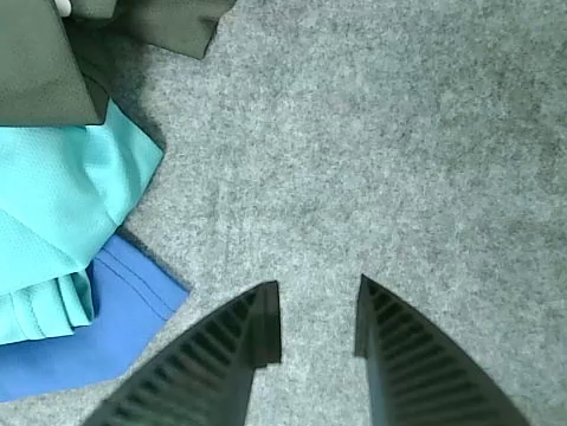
The blue shirt near column 89, row 337 and the teal shirt near column 29, row 207 are 7.0 cm apart.
From the viewpoint of this photo, the teal shirt near column 29, row 207 is 21.3 cm away.
As far as I can tell, the blue shirt near column 89, row 337 is 25.0 cm from the camera.
From the viewpoint of this photo, the bare grey table cover near column 468, row 134 is 22.4 cm away.
